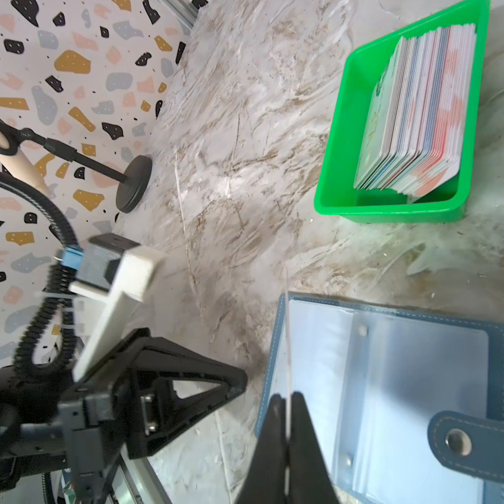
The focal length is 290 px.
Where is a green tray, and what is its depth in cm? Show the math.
Position in the image: (332, 193)
Edges: (389, 221), (411, 24)
Size in the image = √((411 − 389)² + (221 − 24)²) = 198 px
Actual size ≈ 13.4 cm
Distance from the camera = focal length × actual size ÷ size in the image = 290 × 13.4 ÷ 198 = 19.6 cm
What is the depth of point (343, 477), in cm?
17.6
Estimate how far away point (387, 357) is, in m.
0.181
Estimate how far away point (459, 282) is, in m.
0.170
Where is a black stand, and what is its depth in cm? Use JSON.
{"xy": [133, 181], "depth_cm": 56.3}
